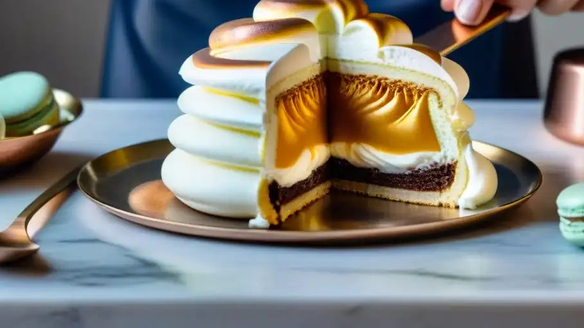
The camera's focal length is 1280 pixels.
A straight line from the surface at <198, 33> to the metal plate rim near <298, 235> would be 18.1 in long.
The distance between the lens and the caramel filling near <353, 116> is 30.9 in.
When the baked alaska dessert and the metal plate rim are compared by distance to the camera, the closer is the metal plate rim.
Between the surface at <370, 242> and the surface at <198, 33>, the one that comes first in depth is the surface at <370, 242>.
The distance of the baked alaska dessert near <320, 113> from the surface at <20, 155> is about 7.3 in.
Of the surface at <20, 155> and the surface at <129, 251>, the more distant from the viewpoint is the surface at <20, 155>.
